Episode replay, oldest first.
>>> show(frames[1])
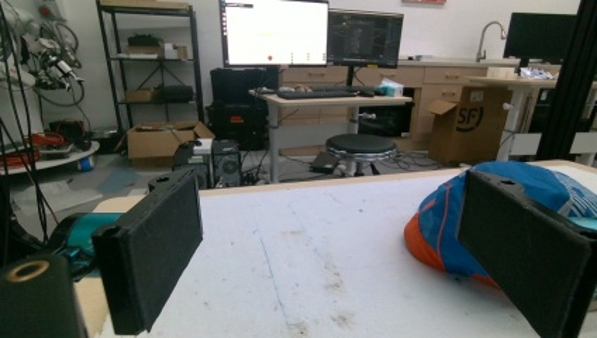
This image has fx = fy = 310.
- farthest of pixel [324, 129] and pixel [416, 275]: Pixel [324, 129]
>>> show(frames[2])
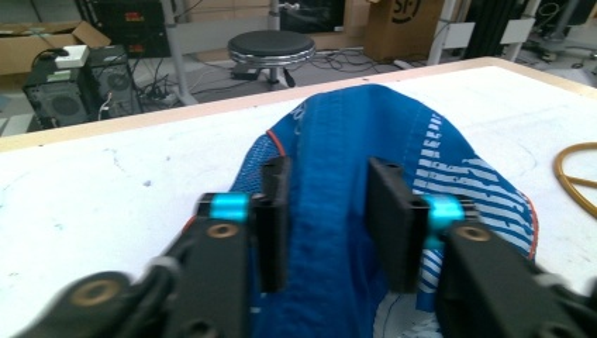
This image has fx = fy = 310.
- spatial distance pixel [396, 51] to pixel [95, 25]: 2.26 m
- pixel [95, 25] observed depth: 2.22 m
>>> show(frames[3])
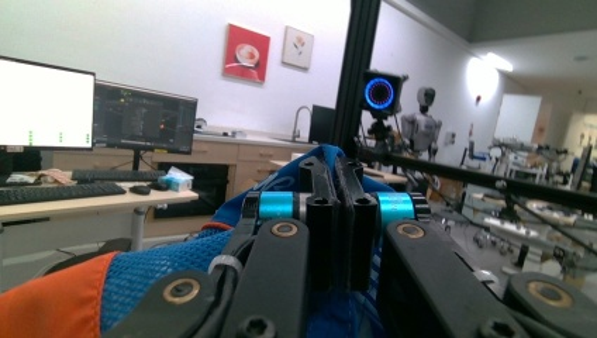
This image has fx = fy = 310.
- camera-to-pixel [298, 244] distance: 0.07 m
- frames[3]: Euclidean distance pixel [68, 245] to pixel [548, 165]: 5.32 m
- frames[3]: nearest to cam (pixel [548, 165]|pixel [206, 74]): Pixel [206, 74]
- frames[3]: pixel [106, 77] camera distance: 2.51 m
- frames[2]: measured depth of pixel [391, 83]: 0.40 m
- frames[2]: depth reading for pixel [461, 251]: 0.06 m
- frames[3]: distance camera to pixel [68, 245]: 1.50 m
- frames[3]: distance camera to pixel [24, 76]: 1.21 m
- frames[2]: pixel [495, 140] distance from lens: 0.29 m
